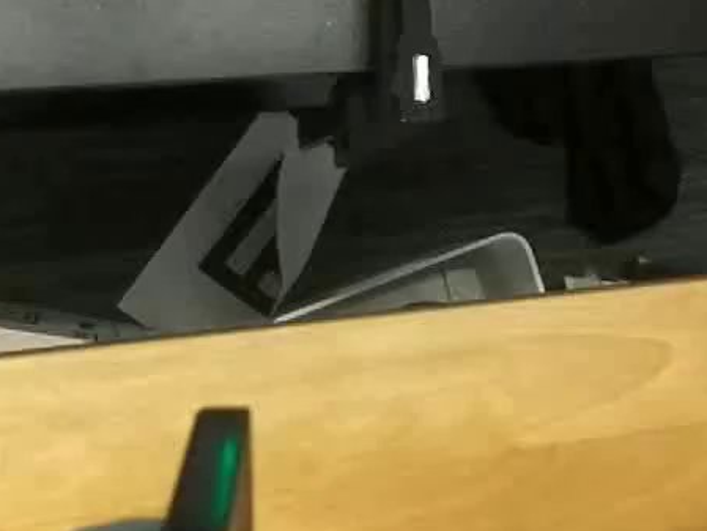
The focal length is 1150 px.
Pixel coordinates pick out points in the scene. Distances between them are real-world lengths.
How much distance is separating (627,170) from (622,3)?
2.764 ft

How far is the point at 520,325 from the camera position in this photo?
1.802ft

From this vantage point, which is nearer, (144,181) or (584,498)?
(584,498)

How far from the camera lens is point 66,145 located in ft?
4.39

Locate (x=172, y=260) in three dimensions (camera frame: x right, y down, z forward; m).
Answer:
(-0.213, -0.005, 1.358)

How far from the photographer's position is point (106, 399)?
507mm

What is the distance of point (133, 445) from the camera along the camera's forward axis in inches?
20.11

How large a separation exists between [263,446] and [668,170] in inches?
41.78

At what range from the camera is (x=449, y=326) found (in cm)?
54.1

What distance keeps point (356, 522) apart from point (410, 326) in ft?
0.31

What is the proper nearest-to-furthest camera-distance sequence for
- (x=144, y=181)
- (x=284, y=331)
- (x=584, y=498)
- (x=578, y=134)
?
1. (x=284, y=331)
2. (x=584, y=498)
3. (x=144, y=181)
4. (x=578, y=134)

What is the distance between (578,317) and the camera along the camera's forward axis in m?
0.56

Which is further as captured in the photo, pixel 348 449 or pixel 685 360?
pixel 685 360

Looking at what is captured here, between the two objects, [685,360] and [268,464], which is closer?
[268,464]

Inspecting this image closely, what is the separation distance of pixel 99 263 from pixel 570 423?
35.13 inches

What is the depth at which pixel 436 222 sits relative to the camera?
4.786 feet

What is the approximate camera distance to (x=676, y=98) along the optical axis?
5.092ft

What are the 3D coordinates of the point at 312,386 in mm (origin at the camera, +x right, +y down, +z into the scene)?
(-19, 56, 527)

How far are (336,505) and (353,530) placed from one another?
0.049ft

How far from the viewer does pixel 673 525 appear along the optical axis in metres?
0.57

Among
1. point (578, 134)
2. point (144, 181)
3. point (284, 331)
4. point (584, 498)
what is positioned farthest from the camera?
point (578, 134)

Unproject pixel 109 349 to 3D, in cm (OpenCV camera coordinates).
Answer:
(-10.8, 3.7, 50.8)

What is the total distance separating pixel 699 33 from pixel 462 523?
30.4 cm
